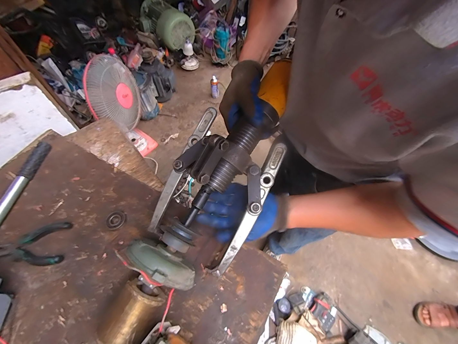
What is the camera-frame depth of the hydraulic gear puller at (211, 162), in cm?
39.3
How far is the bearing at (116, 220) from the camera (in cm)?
43.3
